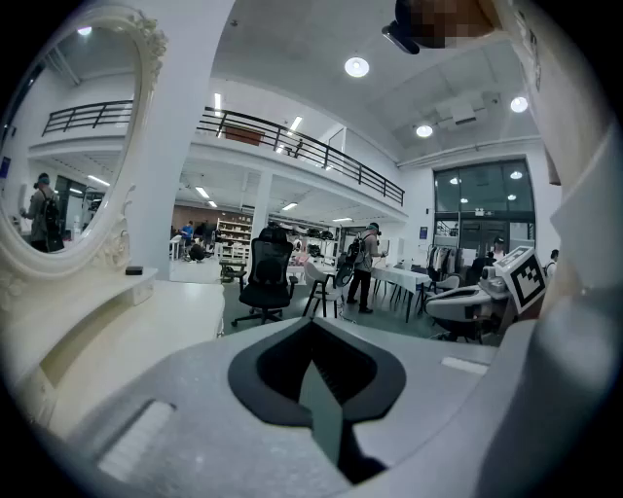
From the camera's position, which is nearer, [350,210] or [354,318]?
[354,318]

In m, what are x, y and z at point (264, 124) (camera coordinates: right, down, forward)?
(-1.120, -2.993, 2.876)

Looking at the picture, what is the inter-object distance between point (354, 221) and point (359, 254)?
12.837 feet

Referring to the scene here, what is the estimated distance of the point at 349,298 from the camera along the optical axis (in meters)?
2.764

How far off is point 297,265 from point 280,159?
2.561 metres

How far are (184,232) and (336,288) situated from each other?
5.616 m

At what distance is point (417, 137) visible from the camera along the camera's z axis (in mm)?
3695

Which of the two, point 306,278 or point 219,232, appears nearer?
point 306,278

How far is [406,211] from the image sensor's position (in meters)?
5.204

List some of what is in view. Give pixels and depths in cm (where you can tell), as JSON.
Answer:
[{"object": "tabletop", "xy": [127, 331]}, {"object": "black office chair", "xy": [268, 277], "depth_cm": 179.1}, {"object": "standing person", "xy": [365, 263], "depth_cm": 245.0}]

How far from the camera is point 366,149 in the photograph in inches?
173.79

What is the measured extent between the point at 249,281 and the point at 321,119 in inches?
202.82

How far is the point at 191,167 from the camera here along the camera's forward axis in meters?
2.780

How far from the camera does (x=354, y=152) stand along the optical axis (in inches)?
165.33

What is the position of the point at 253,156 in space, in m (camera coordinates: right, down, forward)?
(-1.191, -1.924, 2.684)

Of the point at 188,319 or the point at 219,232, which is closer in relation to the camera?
the point at 188,319

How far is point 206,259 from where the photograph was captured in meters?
4.723

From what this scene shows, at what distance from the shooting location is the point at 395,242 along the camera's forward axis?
518.6cm
